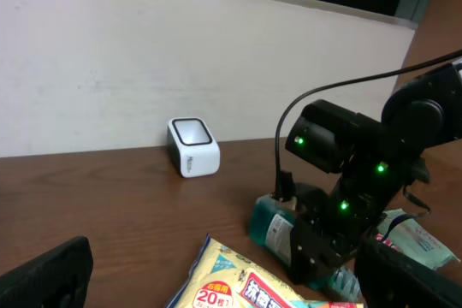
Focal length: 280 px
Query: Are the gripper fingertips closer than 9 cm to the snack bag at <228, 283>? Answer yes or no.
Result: no
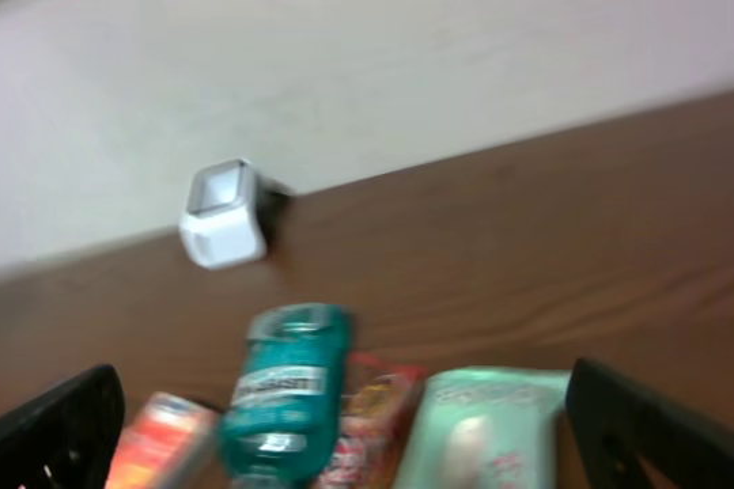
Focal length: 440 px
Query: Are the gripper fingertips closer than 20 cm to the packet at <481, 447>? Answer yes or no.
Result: yes
